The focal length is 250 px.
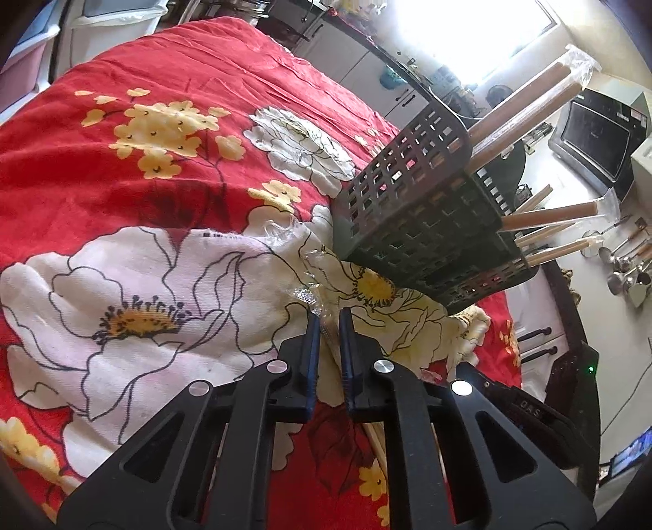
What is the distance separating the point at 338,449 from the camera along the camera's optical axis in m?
0.102

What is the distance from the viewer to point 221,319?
10.1 centimetres

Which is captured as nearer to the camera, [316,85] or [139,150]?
[139,150]

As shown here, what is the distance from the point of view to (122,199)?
0.303 ft

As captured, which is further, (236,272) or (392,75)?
(392,75)

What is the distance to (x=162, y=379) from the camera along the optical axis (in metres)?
0.073

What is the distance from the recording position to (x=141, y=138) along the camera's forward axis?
0.354 feet

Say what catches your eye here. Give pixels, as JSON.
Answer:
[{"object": "microwave", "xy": [590, 135]}]

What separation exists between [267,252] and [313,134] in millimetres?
155

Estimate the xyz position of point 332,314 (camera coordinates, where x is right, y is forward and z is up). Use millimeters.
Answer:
(4, 142, -31)

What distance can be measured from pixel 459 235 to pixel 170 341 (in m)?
0.169

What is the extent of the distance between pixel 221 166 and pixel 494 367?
39.7 cm

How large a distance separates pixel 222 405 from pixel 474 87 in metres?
2.564

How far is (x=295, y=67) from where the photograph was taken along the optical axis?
0.342m

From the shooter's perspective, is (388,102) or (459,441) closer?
(459,441)

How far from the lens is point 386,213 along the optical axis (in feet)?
0.468

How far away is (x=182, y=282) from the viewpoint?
0.094 m

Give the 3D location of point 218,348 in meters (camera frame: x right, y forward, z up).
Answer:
(-0.046, 0.096, -0.038)
